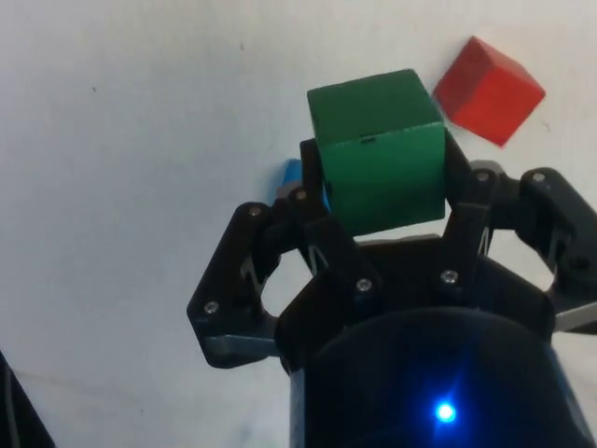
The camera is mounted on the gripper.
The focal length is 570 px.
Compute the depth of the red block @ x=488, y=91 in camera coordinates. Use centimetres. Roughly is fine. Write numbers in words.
thirty-nine centimetres
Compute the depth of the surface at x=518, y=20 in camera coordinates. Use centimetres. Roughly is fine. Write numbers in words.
forty-two centimetres
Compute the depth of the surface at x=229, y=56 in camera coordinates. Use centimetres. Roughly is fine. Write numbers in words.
forty-one centimetres
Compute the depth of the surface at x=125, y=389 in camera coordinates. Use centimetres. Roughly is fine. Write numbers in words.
sixty-five centimetres
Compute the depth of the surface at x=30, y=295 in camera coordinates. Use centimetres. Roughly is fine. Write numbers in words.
fifty-five centimetres
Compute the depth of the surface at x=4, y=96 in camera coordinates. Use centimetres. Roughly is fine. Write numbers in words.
forty-two centimetres
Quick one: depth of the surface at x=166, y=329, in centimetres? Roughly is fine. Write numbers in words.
fifty-nine centimetres
